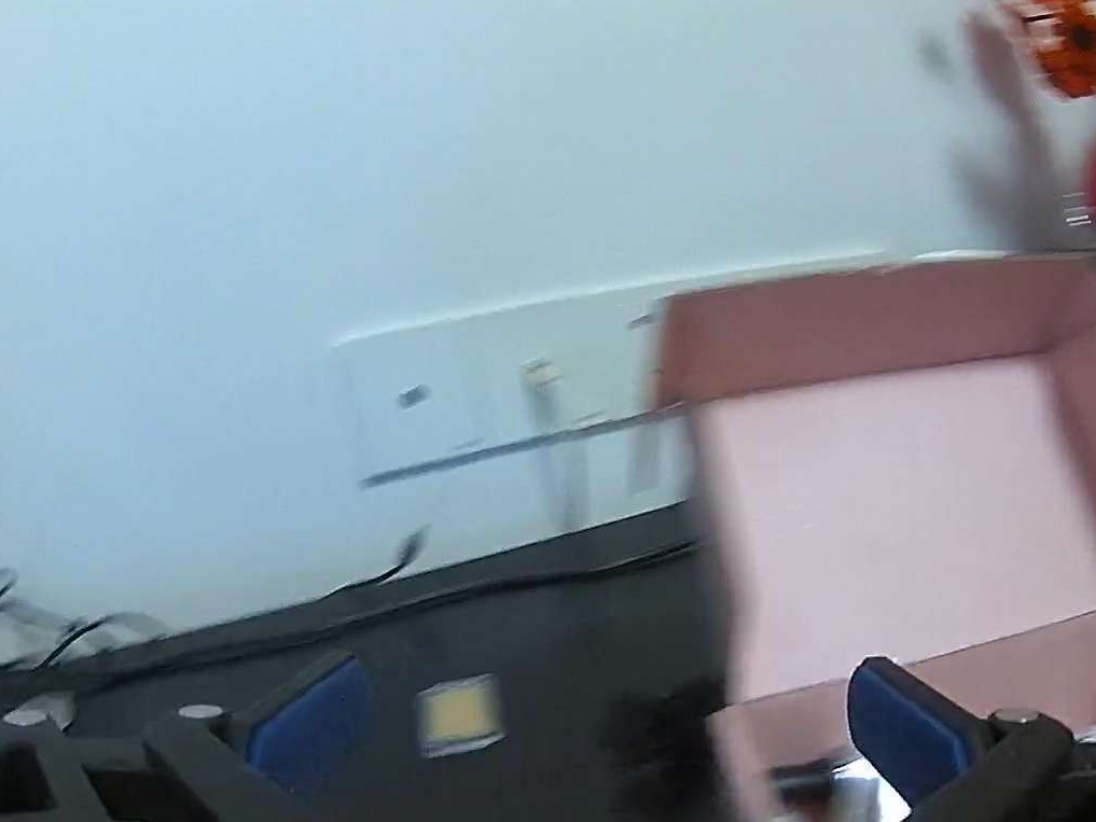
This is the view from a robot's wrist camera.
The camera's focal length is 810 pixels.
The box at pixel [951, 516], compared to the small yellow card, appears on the right side in the image.
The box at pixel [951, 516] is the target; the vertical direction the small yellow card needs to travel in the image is up.
